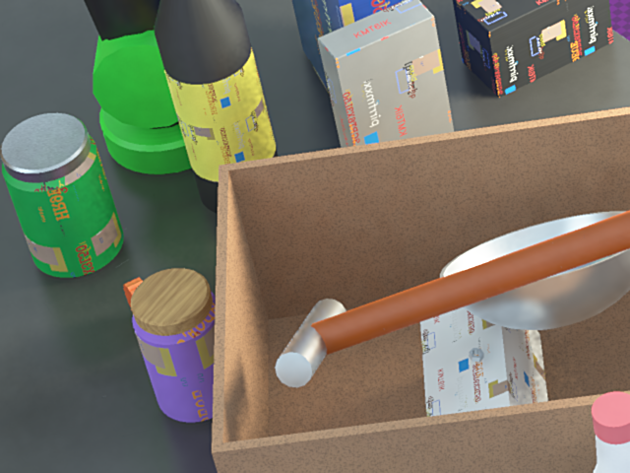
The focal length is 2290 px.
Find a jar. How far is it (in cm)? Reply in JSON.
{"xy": [61, 195], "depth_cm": 190.9}
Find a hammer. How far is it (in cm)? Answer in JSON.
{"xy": [444, 295], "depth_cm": 161.5}
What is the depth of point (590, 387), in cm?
178.0
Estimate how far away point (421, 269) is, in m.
1.860
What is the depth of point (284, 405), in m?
1.822
